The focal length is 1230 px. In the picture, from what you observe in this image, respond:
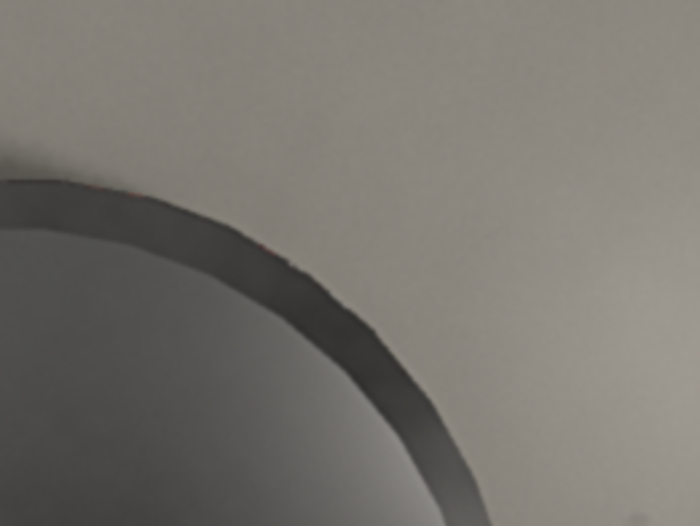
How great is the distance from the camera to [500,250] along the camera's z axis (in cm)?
13.5

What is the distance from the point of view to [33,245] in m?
0.096

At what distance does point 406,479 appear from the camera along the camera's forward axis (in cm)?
10.0

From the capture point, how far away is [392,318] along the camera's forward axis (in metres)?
0.134

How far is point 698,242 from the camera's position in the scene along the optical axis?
0.451 feet
